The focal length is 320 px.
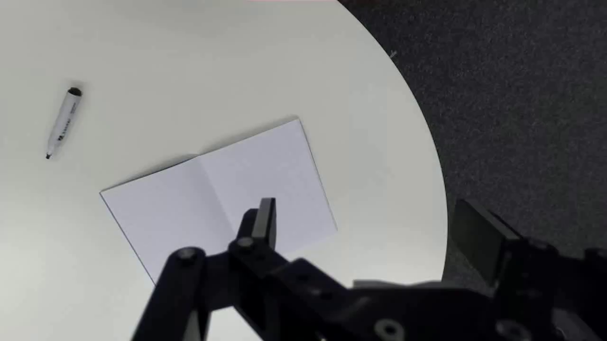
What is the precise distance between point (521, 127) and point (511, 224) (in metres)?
0.469

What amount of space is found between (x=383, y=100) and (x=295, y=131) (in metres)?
0.158

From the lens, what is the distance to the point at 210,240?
58.1 cm

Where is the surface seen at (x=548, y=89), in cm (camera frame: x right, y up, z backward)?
(104.1, 33.7, -135.4)

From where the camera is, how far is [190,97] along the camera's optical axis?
0.506 metres

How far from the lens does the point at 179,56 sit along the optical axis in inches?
19.16

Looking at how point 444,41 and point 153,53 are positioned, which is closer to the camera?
point 153,53

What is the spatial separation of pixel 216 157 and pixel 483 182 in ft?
4.367

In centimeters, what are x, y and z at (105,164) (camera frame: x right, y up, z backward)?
(-30.9, 1.0, -52.1)

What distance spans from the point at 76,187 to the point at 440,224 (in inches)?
25.64

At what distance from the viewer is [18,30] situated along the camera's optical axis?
452mm

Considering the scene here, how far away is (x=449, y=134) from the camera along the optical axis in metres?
1.366

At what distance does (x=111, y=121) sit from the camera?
1.648 ft

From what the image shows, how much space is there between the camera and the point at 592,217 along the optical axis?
1.582 meters

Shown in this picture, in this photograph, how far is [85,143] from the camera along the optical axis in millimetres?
508

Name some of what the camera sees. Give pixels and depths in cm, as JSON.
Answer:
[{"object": "book", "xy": [208, 189], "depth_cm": 55.2}, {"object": "marker", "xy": [64, 122], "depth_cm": 48.3}]

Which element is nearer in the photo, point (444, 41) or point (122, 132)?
point (122, 132)

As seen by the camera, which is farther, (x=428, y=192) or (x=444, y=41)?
(x=444, y=41)
